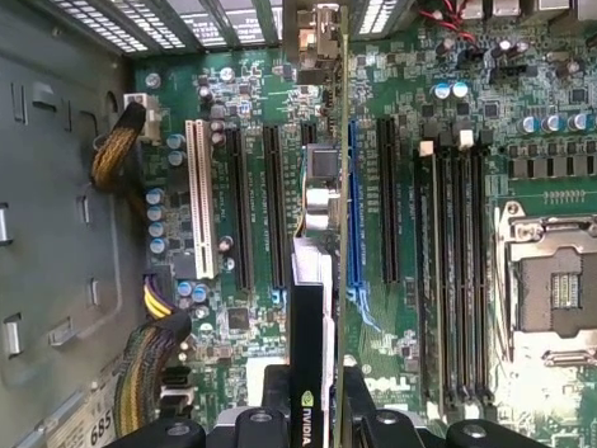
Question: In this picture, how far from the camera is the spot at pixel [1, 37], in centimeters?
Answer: 16.7 cm

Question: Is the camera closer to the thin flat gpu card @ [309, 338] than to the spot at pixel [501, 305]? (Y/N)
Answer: Y

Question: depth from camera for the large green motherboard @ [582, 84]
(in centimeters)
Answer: 27.0 cm

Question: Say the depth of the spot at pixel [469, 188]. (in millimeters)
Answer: 275 mm

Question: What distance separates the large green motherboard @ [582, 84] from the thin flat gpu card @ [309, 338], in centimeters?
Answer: 21.9 cm

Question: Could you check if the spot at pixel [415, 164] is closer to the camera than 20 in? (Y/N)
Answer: Y

